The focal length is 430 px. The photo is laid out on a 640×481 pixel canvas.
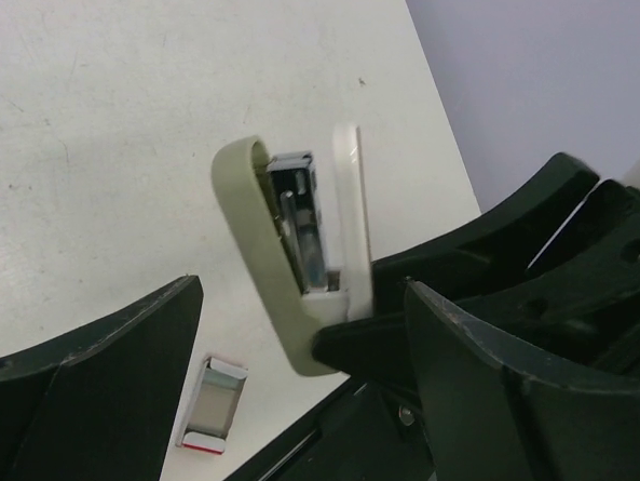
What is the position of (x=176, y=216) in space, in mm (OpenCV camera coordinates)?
(-123, -20, 363)

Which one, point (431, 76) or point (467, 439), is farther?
point (431, 76)

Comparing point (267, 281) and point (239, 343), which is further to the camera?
point (239, 343)

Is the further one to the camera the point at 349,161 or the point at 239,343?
the point at 239,343

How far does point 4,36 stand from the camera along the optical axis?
30.3 centimetres

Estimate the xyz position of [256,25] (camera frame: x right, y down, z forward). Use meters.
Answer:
(-0.070, -0.235, 0.461)

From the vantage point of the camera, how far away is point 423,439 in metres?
0.51

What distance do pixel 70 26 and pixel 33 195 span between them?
14.4 centimetres

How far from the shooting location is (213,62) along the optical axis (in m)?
0.42

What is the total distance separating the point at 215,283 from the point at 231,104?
180mm

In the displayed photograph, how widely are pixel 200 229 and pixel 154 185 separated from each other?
0.05 meters

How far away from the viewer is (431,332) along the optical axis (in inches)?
4.49

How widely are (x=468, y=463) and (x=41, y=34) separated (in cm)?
39.5

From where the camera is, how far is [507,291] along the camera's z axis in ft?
0.48

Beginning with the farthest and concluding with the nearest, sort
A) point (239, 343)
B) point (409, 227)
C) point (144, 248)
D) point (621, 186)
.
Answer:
point (409, 227) > point (239, 343) > point (144, 248) > point (621, 186)

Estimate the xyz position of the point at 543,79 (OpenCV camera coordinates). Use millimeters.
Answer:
(325, -234, 616)

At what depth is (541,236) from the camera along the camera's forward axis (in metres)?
0.17

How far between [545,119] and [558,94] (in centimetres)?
3.8

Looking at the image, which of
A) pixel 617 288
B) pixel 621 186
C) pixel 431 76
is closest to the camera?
pixel 617 288

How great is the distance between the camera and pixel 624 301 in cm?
12.3

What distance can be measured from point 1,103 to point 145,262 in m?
0.15

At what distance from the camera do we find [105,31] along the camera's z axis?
352 mm

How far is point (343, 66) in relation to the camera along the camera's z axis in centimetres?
54.3
